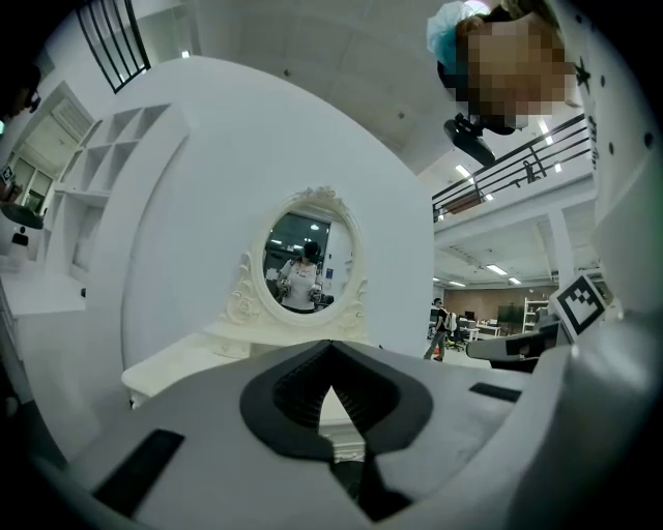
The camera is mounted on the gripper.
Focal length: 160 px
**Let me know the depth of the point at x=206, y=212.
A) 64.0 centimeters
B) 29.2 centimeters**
A

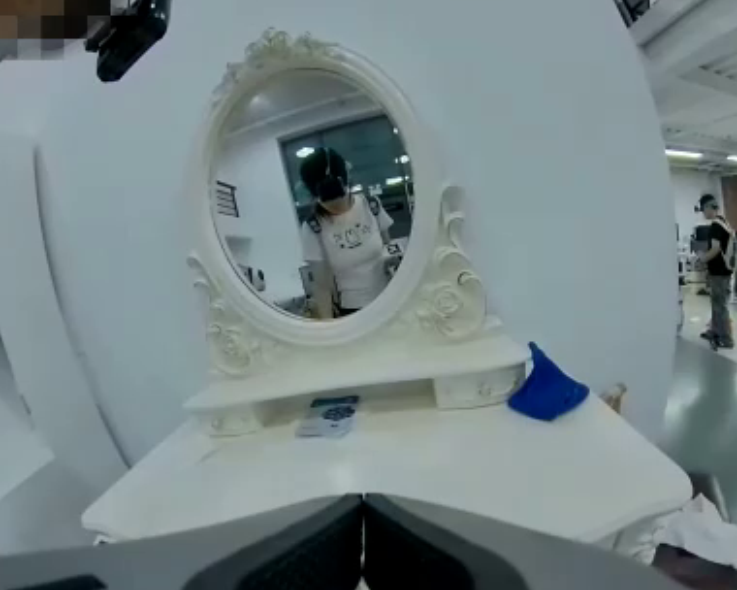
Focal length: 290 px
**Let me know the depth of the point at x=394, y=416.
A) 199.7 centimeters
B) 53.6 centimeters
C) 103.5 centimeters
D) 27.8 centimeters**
B

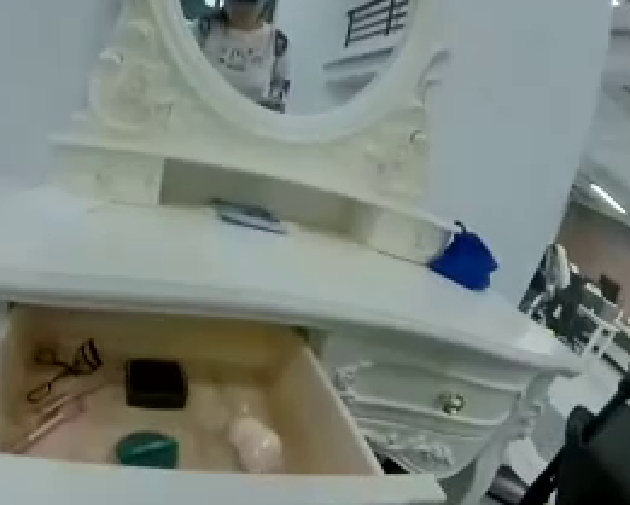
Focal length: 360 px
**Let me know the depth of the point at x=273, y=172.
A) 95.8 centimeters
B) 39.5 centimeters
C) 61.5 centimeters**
C

